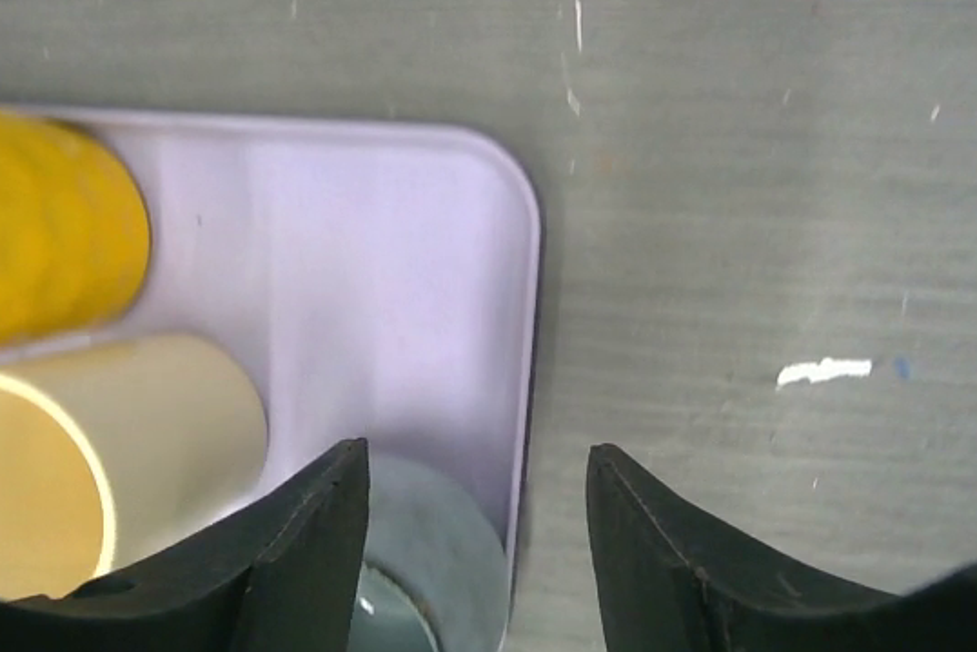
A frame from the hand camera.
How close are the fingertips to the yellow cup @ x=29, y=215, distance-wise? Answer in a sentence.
The yellow cup @ x=29, y=215 is 0.170 m away.
